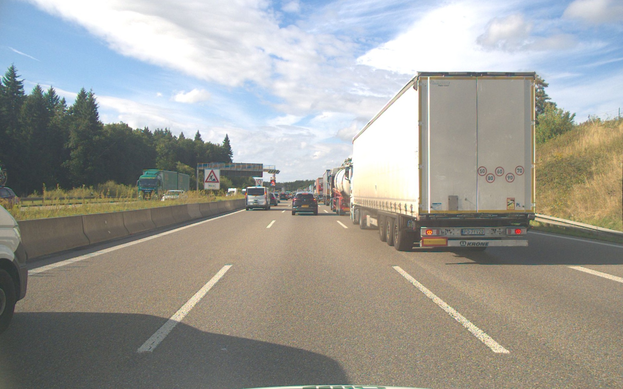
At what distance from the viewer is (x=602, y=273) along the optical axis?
33.2 feet

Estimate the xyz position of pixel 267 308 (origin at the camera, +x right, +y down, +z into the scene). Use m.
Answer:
(-0.66, 1.49, 7.01)

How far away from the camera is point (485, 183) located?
443 inches

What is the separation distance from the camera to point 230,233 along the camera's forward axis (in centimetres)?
1948

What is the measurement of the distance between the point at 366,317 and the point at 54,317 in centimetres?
385

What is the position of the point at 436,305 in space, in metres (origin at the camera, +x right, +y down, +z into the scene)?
(1.66, 1.50, 7.26)

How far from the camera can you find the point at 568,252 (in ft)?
44.9

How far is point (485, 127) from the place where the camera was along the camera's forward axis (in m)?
11.2

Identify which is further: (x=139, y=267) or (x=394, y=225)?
(x=394, y=225)

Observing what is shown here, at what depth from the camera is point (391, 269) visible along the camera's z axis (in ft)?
34.4

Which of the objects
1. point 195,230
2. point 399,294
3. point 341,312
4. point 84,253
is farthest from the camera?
point 195,230

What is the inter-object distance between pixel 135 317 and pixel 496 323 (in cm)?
440

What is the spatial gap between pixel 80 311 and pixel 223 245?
8.29 metres

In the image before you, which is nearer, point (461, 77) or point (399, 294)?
point (399, 294)

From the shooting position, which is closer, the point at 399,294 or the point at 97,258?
the point at 399,294

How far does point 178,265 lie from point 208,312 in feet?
15.1

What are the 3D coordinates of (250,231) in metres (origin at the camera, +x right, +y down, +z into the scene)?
(-2.57, 1.50, 20.52)

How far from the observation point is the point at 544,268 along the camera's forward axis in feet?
35.2

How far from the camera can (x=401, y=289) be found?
833 cm

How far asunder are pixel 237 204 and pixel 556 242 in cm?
3840

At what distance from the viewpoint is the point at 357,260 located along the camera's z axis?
474 inches

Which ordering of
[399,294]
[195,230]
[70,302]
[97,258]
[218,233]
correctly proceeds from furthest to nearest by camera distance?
[195,230] → [218,233] → [97,258] → [399,294] → [70,302]

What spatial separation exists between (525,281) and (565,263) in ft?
9.33
